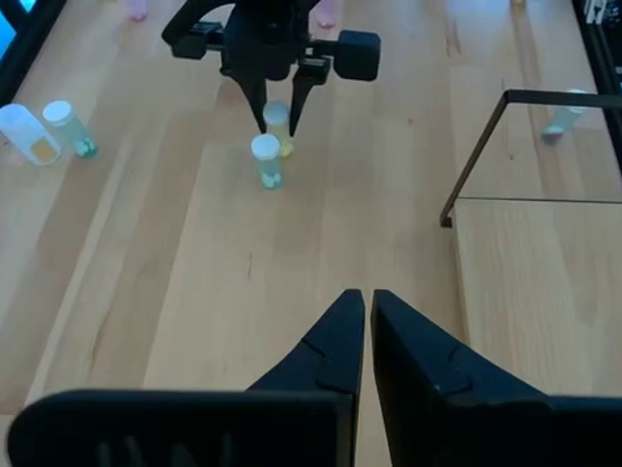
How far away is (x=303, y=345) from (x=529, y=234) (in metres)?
0.362

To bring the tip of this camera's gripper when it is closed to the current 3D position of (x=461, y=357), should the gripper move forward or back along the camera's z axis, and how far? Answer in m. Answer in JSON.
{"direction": "back", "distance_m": 0.041}

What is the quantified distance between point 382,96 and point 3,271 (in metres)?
0.448

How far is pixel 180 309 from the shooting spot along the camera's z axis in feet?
1.300

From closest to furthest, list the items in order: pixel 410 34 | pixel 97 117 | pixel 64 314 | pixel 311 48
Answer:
pixel 311 48, pixel 64 314, pixel 97 117, pixel 410 34

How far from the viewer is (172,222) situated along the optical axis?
0.437 meters

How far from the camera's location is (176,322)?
0.391 meters

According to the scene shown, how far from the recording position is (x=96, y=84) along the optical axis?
52.6 cm

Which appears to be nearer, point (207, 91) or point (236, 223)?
point (236, 223)

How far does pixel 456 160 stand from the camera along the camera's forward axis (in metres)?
0.467

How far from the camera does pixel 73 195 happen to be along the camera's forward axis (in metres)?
0.454

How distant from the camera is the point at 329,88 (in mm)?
518

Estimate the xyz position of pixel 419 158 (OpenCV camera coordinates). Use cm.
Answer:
(12.2, -8.4, 46.9)

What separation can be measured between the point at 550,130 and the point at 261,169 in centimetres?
33.7

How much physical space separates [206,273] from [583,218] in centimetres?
36.1

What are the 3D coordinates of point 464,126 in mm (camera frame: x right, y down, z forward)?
(182, -126, 488)

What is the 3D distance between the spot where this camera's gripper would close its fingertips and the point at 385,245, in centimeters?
31.8

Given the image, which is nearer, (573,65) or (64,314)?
(64,314)

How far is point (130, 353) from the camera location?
379mm

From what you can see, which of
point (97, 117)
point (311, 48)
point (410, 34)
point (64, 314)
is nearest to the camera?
point (311, 48)

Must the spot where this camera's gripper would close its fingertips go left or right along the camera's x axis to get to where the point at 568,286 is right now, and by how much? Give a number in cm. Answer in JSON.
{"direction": "right", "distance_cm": 20.7}

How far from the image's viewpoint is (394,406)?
8.1 cm

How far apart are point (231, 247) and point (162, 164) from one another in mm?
132

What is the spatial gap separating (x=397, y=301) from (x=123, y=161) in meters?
0.451

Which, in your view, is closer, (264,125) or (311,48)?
(311,48)

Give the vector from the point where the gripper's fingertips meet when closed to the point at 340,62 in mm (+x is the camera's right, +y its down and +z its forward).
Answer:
(10, -166, 250)

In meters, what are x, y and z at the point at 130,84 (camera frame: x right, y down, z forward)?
(-0.222, -0.183, 0.525)
